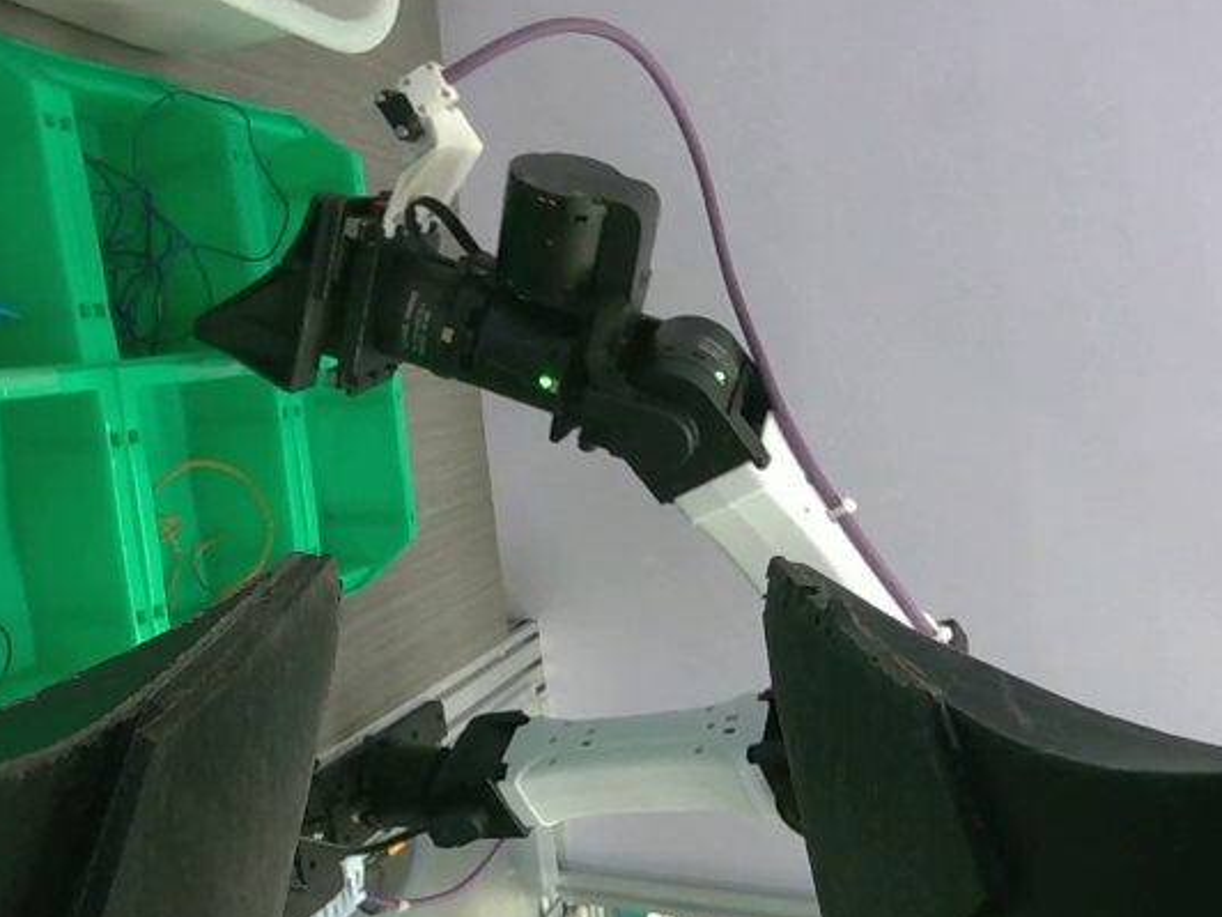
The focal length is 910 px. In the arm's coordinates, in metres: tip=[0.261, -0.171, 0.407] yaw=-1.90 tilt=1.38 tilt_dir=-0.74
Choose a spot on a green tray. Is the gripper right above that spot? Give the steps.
Green tray: at (115, 479)
Spot straight below the gripper: left of the picture
Gap right in the picture ≈ 0.157 m
Gap up in the picture ≈ 0.077 m
Picture right, in the arm's axes = (cos(yaw), sin(yaw)) = (cos(-1.90), sin(-1.90)) = (-0.323, -0.946)
Picture up, in the arm's axes = (-sin(yaw), cos(yaw)) = (0.946, -0.323)
Move = gap right × picture right + gap up × picture up = 0.157 × (-0.323, -0.946) + 0.077 × (0.946, -0.323) = (0.022, -0.173) m
New position = tip + move = (0.261, -0.171) + (0.022, -0.173) = (0.283, -0.344) m
Length of the move = √(0.022² + (-0.173)²) = 0.174 m
Lined up (within 0.02 m)? 0.174 ≥ 0.02, so no
